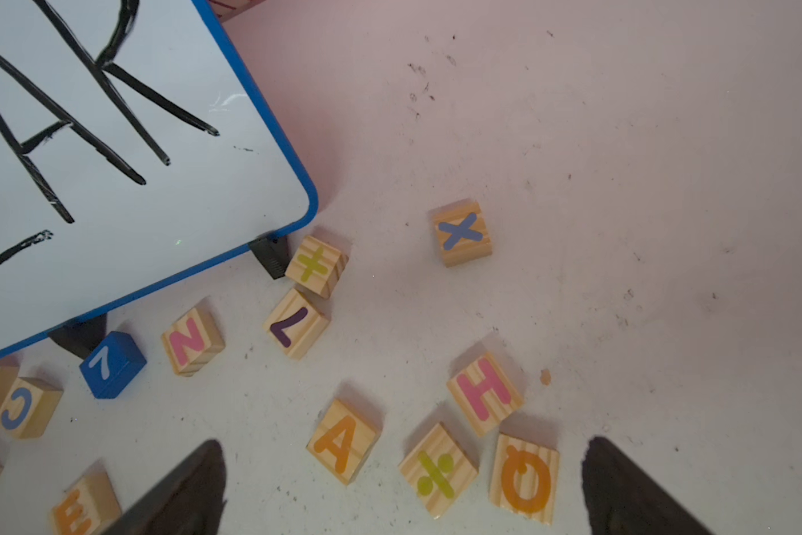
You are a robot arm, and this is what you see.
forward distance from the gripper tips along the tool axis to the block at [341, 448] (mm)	81
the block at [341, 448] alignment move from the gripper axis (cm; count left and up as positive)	4, -10
